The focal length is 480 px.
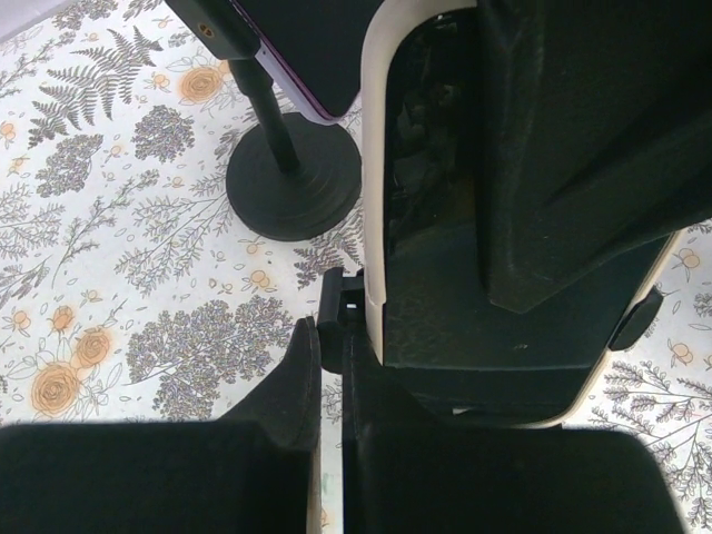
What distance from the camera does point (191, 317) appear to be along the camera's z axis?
365 mm

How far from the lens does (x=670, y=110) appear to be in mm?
75

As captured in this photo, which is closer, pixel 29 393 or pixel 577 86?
pixel 577 86

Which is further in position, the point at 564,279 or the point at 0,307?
the point at 0,307

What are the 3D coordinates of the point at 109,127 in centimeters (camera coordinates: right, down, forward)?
(-22.7, -12.8, 43.2)

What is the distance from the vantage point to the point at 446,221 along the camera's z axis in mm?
105

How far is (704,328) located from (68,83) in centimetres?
57.4

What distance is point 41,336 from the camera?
373 mm

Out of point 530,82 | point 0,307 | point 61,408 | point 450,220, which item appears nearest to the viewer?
point 530,82

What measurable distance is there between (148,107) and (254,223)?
17.0 centimetres

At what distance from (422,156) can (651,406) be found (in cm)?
30.8

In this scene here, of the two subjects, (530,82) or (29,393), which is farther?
(29,393)

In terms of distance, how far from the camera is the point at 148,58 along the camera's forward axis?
454mm

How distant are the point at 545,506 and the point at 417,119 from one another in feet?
0.226

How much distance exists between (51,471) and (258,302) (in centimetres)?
33.7

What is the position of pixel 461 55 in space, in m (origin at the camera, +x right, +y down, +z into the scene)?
(0.017, -0.034, 0.078)

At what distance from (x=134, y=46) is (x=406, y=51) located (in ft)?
1.580

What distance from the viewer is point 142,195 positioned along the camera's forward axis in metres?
0.405

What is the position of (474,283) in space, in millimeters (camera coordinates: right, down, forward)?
(29, 4, 120)

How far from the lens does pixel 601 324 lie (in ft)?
0.442

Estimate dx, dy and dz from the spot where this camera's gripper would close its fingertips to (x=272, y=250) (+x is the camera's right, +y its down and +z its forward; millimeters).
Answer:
(-60, -33, 227)

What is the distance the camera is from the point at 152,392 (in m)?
0.350

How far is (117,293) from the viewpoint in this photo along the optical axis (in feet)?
1.240

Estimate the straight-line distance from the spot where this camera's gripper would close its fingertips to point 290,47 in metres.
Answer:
0.127

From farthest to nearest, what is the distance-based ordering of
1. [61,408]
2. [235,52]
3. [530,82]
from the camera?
1. [61,408]
2. [235,52]
3. [530,82]

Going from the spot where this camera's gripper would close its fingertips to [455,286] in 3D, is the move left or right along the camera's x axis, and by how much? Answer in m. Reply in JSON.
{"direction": "right", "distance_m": 0.031}

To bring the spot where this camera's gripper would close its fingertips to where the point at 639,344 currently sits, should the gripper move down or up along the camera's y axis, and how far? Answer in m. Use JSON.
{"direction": "down", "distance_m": 0.032}
